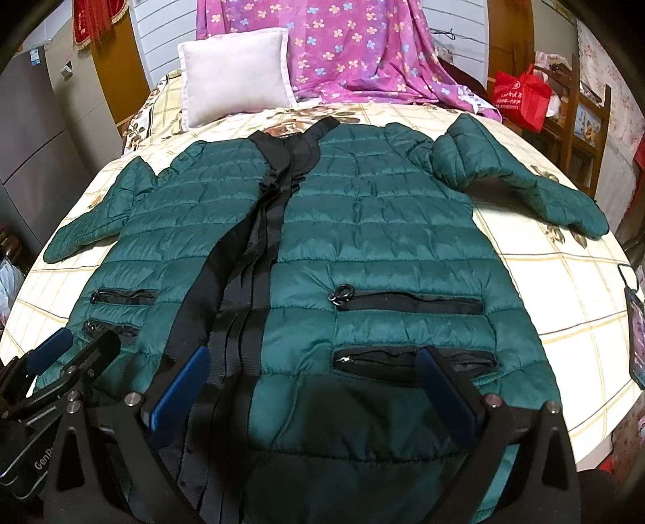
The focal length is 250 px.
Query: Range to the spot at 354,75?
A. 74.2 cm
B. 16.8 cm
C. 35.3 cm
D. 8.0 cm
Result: A.
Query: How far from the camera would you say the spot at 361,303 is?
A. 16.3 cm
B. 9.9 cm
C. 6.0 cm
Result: A.
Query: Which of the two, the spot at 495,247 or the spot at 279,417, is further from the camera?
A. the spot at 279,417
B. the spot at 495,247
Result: B.
